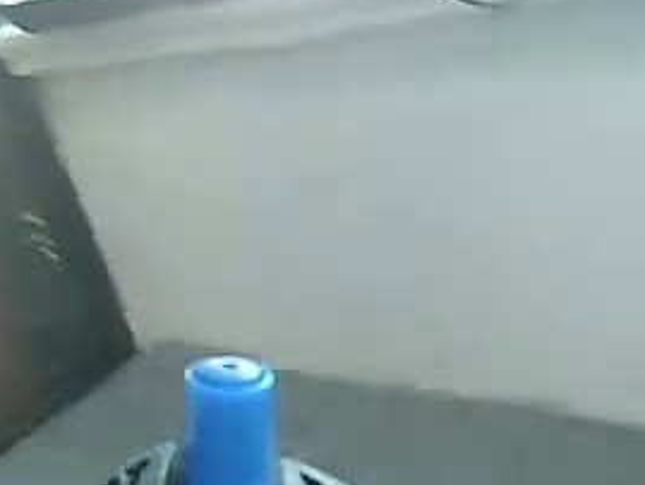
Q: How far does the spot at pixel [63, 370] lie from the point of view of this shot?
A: The spot at pixel [63, 370] sits about 861 mm away.
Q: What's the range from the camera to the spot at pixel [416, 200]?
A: Its depth is about 630 mm.
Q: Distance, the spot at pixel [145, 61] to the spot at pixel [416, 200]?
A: Around 216 mm.
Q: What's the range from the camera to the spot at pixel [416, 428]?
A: 658 mm.
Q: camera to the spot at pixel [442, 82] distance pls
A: About 579 mm from the camera.
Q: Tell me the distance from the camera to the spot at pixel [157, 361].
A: The spot at pixel [157, 361] sits about 853 mm away.
